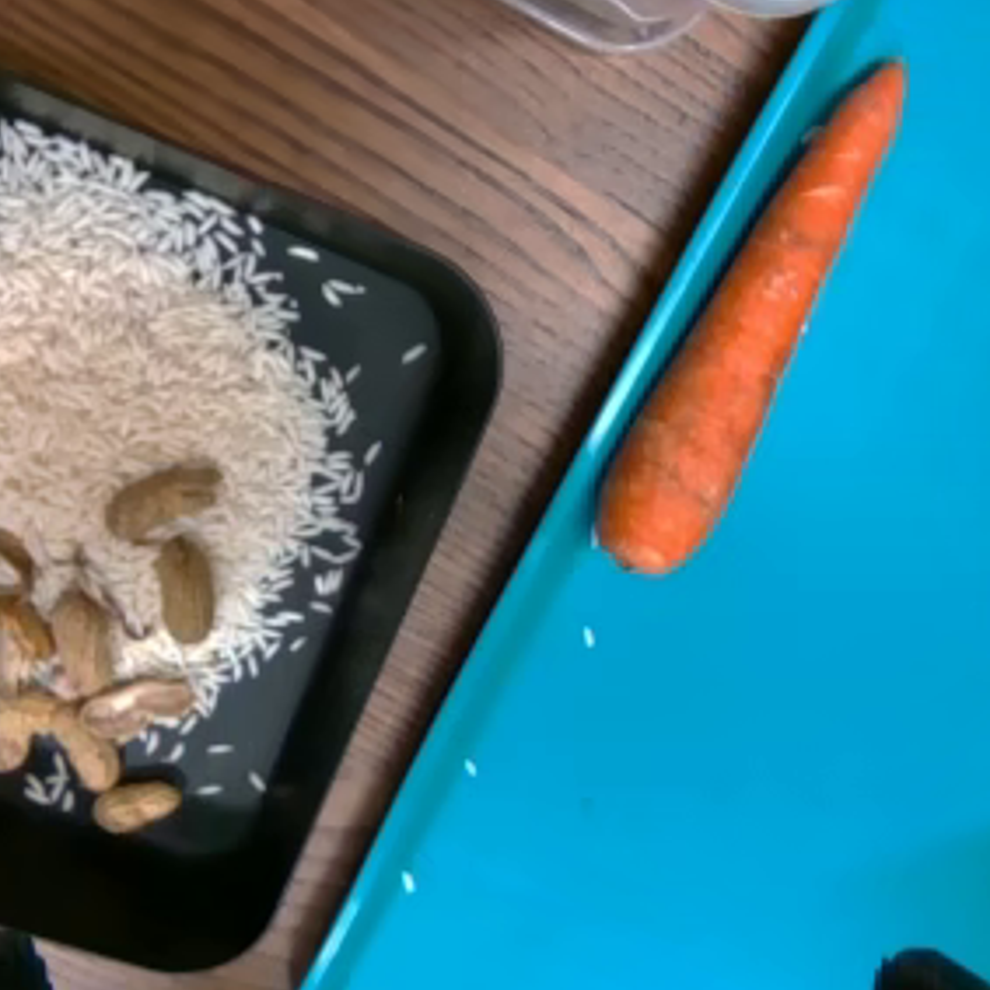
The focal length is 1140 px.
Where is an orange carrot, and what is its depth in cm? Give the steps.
Position in the image: (690, 442)
Opposite edges: (630, 569), (844, 101)
Size in pixels = sqrt((844 - 630)**2 + (569 - 101)**2) = 515 px
Real size ~ 11.8 cm
Distance from the camera = focal length * real size / size in pixels = 1140 * 11.8 / 515 = 26.1 cm
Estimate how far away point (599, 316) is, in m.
0.279
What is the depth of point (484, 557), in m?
0.297
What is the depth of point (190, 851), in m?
0.312
